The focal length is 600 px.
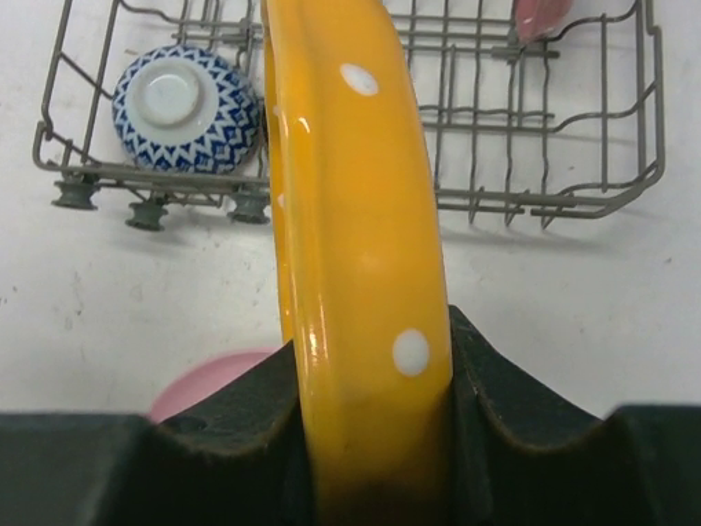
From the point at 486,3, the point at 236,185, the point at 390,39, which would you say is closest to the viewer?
the point at 390,39

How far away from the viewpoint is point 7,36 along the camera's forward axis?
554mm

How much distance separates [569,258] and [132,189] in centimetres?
33.7

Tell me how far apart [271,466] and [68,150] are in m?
0.460

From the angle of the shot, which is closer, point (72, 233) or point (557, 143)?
point (557, 143)

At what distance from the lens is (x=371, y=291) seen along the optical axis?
9.0cm

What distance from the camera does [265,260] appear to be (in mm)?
492

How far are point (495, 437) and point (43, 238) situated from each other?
528 mm

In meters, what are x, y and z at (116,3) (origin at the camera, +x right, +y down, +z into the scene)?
(-0.197, -0.219, 0.510)

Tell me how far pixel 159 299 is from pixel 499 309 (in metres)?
0.272

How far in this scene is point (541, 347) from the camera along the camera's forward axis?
1.493 feet

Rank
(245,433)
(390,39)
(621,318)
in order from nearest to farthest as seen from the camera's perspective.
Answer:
(245,433)
(390,39)
(621,318)

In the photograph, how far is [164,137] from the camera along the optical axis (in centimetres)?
45.2

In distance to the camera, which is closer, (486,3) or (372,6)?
(372,6)

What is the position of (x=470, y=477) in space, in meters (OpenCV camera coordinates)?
(0.016, 0.028, 0.079)

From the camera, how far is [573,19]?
19.52 inches

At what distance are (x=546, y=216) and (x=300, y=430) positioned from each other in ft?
1.375

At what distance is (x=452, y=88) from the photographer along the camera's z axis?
49.6 centimetres

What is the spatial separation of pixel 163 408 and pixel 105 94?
0.253 metres

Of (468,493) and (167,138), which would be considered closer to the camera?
(468,493)

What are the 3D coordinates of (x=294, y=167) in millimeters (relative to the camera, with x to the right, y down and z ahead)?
(-8, -15, 92)

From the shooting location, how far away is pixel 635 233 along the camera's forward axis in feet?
1.512

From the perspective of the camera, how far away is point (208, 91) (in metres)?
0.454
